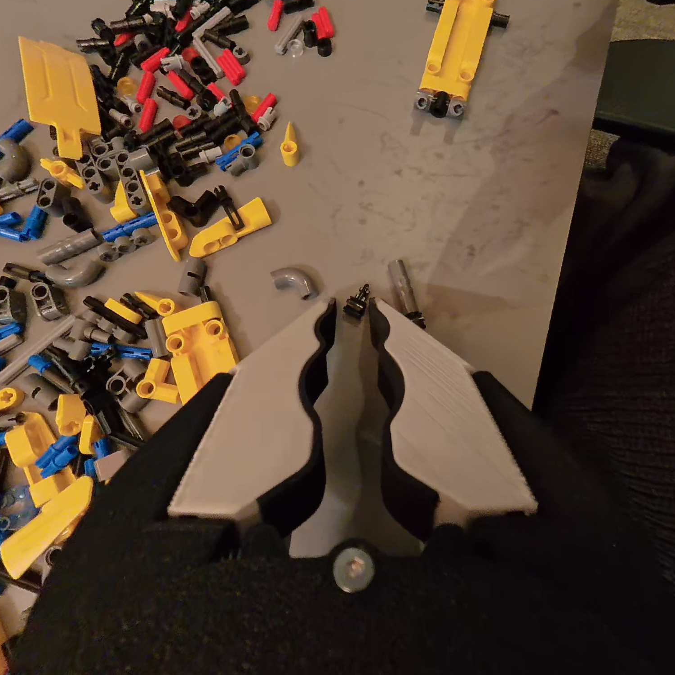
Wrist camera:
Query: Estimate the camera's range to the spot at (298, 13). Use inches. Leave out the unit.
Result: 7.5
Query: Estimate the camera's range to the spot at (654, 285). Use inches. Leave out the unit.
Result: 7.0
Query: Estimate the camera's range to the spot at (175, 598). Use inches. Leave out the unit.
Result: 2.0
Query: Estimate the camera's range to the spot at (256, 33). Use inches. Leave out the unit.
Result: 7.4
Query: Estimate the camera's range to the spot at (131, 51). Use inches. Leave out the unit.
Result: 7.3
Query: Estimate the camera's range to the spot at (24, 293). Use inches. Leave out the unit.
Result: 6.5
